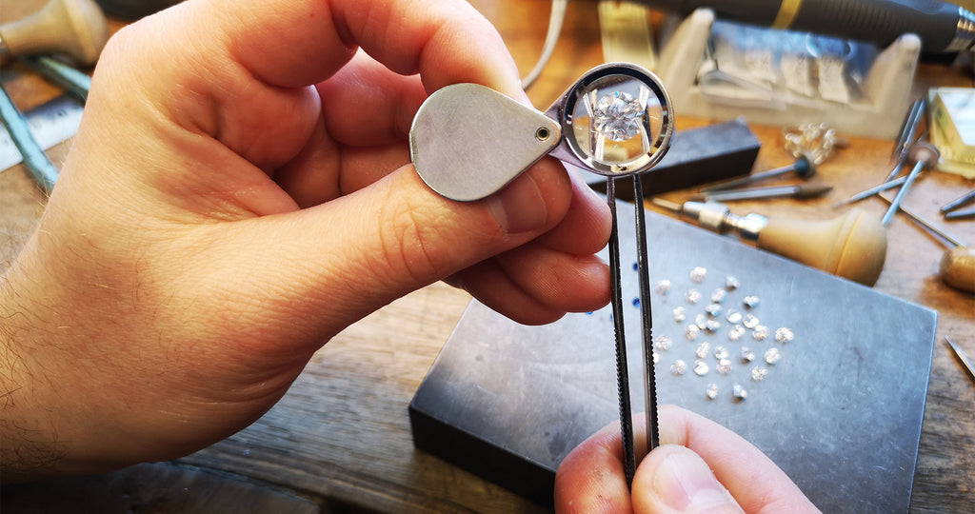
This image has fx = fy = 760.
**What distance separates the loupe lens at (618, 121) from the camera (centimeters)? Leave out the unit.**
15.9

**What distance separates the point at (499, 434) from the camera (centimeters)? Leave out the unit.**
19.7

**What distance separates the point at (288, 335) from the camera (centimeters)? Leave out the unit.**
16.0

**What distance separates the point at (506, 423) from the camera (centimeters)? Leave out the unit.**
20.0

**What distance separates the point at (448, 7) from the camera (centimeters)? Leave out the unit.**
17.0

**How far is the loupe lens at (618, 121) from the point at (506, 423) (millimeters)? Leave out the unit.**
86

